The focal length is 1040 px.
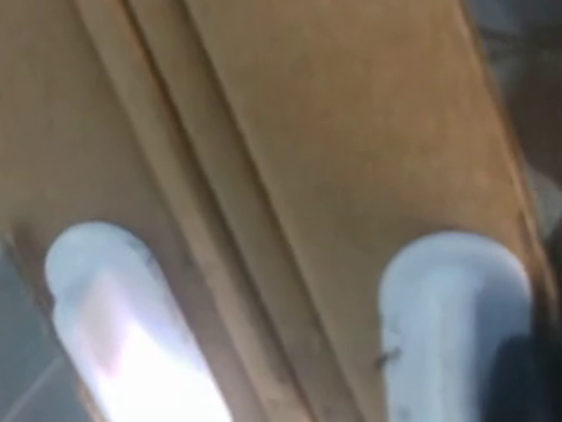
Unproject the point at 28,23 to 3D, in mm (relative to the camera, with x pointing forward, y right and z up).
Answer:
(112, -27, 21)

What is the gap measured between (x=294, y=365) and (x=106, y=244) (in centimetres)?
2.6

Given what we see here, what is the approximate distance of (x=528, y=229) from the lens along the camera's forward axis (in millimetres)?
106

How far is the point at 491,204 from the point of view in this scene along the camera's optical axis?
0.347 ft

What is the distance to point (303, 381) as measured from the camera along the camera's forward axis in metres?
0.124

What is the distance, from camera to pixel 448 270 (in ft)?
0.353

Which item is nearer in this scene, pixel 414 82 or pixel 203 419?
pixel 414 82

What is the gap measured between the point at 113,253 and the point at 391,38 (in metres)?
0.042

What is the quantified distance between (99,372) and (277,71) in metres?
0.045

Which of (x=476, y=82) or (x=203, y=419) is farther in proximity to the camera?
(x=203, y=419)

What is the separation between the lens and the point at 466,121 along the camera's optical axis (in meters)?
0.103

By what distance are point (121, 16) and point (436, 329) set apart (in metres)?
0.046

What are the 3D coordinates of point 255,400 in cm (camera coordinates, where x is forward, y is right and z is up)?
(12.9, -0.3, -2.3)

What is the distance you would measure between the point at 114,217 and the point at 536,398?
5.0cm

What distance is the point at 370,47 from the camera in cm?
10.2

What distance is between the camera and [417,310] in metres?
0.110

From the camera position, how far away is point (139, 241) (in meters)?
0.122

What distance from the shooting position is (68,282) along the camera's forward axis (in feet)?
0.406

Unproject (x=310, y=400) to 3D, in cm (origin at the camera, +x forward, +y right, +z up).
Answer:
(12.6, 0.3, -2.3)
